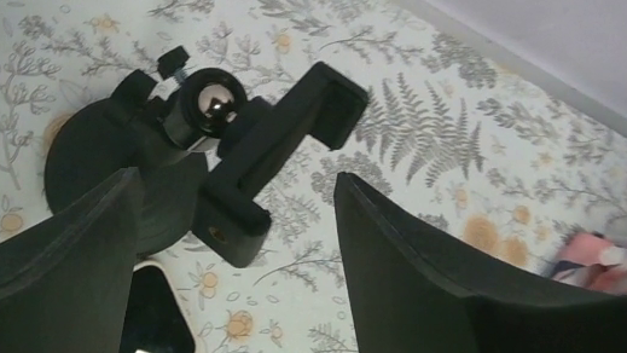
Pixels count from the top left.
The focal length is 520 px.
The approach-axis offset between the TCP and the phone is 2.5 centimeters.
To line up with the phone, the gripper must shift left.
